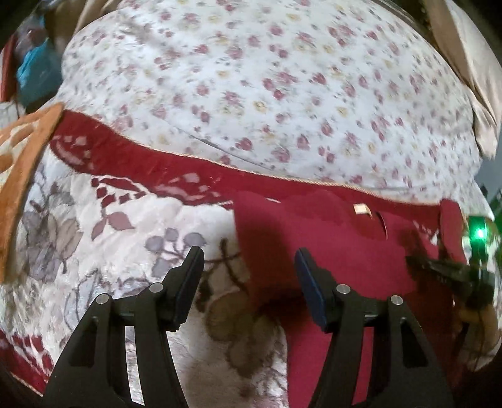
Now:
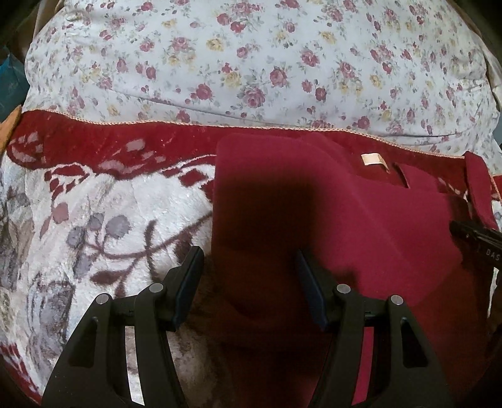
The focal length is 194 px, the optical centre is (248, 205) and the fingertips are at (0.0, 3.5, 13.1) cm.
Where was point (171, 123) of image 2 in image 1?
[215, 163]
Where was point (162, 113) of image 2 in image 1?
[208, 153]
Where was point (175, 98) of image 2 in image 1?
[222, 144]
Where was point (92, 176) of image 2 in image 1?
[151, 196]
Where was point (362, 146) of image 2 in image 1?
[355, 198]
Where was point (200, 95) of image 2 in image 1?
[242, 146]
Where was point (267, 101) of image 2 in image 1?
[292, 159]
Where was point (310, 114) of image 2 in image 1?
[320, 172]
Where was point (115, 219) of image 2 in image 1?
[192, 235]
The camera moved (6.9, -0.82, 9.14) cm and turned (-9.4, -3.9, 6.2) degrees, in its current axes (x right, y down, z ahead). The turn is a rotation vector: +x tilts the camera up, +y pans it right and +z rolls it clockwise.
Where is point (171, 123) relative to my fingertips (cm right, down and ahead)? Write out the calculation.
Match in image 1: (215, 163)
Lens distortion: too large to triangulate
Depth by eye ≈ 26.7 cm
Right of the camera ≈ -12.0 cm
Down from the camera ≈ -12.9 cm
From the fingertips = (right, down, depth) - fingertips = (-12.0, -12.9, 26.7) - (0.0, 3.5, 13.1) = (-12.0, -16.4, 13.6) cm
Between the fingers? no
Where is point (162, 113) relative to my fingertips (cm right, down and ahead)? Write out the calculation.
Match in image 1: (208, 153)
Lens distortion: too large to triangulate
Depth by eye ≈ 26.2 cm
Right of the camera ≈ -13.7 cm
Down from the camera ≈ -14.8 cm
From the fingertips = (right, down, depth) - fingertips = (-13.7, -14.8, 26.2) - (0.0, 3.5, 13.1) = (-13.7, -18.3, 13.1) cm
Between the fingers? no
